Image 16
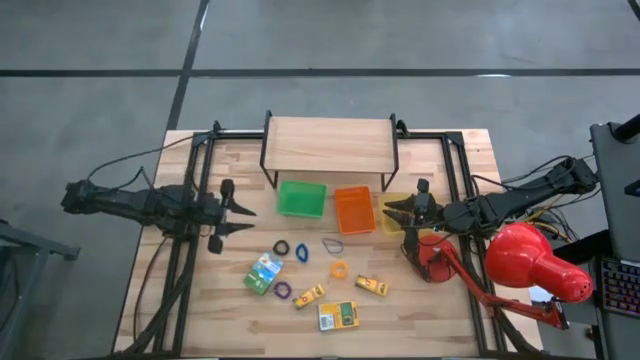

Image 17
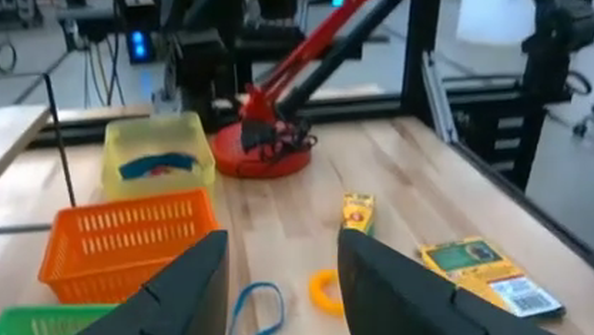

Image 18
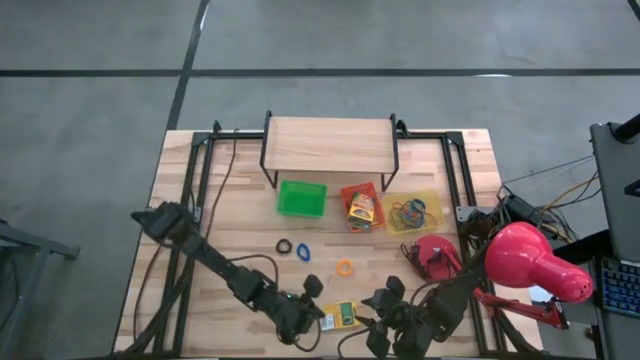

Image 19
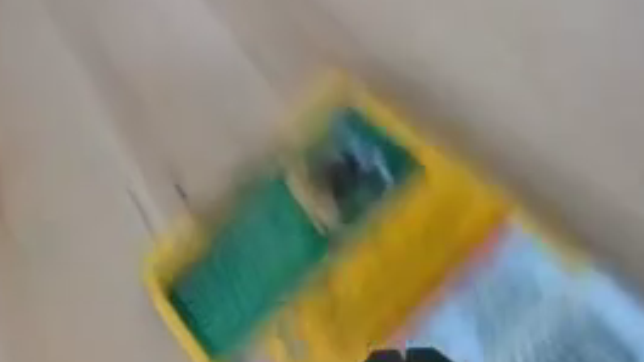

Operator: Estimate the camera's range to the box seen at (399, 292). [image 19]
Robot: Looks like 158 millimeters.
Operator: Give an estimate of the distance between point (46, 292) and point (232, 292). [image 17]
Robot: 179 millimeters or so.
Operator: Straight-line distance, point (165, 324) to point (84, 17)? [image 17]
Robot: My estimate is 1152 millimeters.
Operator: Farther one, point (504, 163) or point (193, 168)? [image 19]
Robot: Point (193, 168), by depth.
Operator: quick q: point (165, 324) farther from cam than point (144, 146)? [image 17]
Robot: no
